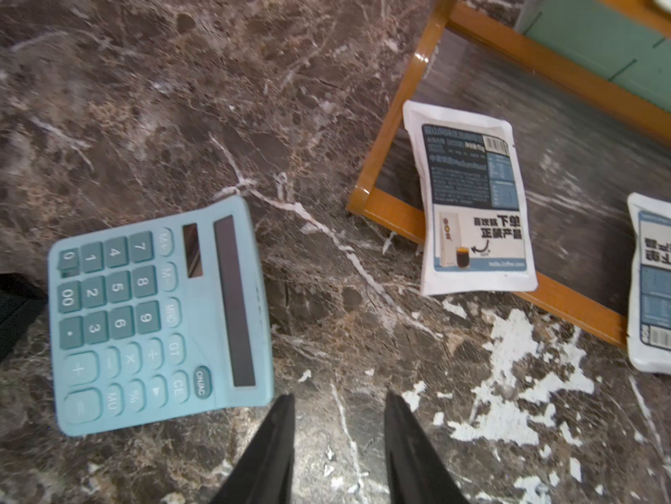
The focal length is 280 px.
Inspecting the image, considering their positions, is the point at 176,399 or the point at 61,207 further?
the point at 61,207

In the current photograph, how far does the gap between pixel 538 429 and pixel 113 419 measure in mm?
293

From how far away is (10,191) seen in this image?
20.6cm

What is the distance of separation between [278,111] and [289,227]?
90 millimetres

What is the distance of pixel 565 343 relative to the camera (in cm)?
22.1

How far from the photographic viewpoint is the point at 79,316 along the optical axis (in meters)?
0.18

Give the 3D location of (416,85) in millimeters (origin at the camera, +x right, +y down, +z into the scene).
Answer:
(56, -108, 194)

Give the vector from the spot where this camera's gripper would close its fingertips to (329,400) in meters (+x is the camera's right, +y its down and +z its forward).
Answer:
(-0.006, 0.049, 0.107)

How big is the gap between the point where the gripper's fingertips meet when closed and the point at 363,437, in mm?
130

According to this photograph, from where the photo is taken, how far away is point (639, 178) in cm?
24.2

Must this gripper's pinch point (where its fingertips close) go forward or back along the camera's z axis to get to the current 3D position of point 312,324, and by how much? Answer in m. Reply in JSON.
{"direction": "forward", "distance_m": 0.113}

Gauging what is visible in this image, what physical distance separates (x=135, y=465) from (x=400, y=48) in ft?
1.17

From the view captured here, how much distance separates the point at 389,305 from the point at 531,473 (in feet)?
0.51

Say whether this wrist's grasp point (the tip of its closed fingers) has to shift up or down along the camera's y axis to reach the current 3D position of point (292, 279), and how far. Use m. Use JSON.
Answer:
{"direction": "up", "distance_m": 0.031}

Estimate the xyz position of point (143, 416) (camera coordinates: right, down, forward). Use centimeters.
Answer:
(-11.7, 9.4, 17.4)

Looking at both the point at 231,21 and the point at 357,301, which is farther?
the point at 231,21

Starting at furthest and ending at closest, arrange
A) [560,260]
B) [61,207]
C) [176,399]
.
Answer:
[560,260] > [61,207] > [176,399]

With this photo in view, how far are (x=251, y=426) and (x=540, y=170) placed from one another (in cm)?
29.6

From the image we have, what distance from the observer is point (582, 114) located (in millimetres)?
244

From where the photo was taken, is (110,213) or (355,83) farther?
(355,83)

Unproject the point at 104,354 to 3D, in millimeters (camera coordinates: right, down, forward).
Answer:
(-142, 59, 176)

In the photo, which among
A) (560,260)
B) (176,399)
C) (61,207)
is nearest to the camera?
(176,399)

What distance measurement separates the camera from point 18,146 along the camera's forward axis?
21.0cm

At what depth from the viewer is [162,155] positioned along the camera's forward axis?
0.22m

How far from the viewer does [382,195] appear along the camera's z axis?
201 millimetres

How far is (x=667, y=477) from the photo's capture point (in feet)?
0.70

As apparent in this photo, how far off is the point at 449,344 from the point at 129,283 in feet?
0.74
